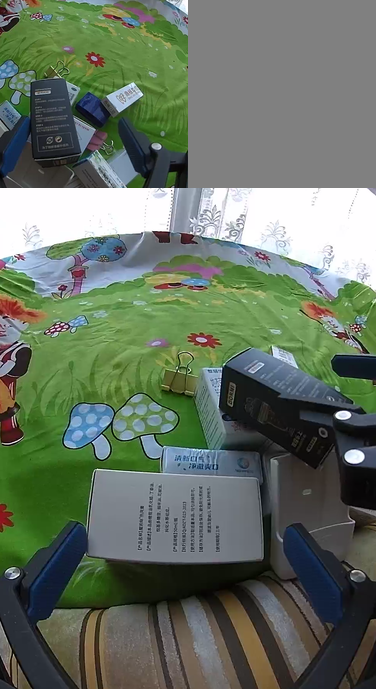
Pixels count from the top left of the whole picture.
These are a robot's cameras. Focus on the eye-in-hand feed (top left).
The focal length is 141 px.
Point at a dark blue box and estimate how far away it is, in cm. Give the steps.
Pixel: (92, 108)
Opposite edges: (80, 99), (107, 120)
Span in the image = √((107 − 80)² + (120 − 99)²) = 34 px
Actual span ≈ 4.9 cm
Distance = focal length × actual span / span in the image = 141 × 4.9 / 34 = 20.3 cm
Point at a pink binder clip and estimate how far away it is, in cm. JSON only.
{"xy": [98, 141], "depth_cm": 18.7}
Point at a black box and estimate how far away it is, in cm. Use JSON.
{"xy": [53, 120], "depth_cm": 11.8}
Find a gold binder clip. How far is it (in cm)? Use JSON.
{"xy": [57, 72], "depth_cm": 25.1}
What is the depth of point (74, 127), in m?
0.115
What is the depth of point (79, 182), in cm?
12.8
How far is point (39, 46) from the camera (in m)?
0.280
